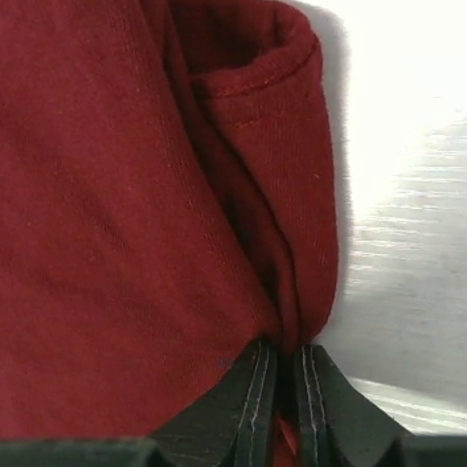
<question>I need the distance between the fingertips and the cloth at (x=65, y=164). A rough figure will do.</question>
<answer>~8 cm</answer>
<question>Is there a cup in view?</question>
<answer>No, there isn't.</answer>
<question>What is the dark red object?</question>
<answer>It is a piece of fabric, possibly a garment.</answer>
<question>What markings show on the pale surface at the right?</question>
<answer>Faint, roughly horizontal streaks.</answer>
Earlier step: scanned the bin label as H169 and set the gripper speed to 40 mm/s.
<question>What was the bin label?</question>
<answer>The bin label was H169.</answer>
